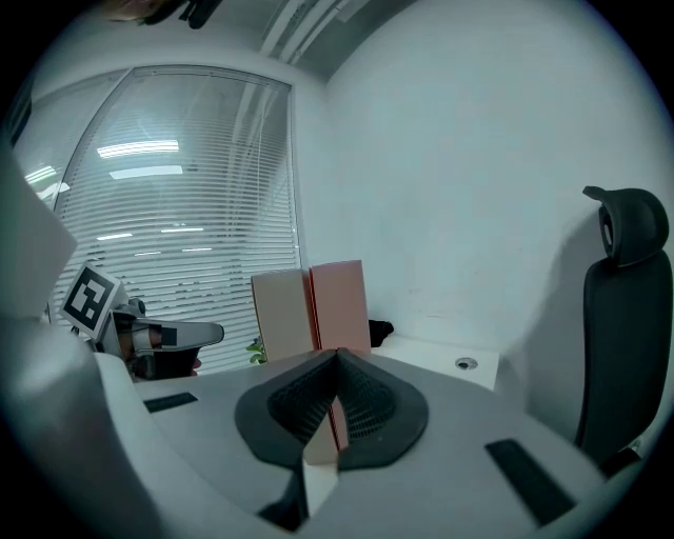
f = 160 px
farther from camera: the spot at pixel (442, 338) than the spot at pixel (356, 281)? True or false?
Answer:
true
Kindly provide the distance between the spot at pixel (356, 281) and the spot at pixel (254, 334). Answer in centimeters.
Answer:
53.9
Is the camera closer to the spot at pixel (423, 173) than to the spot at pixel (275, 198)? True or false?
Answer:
true
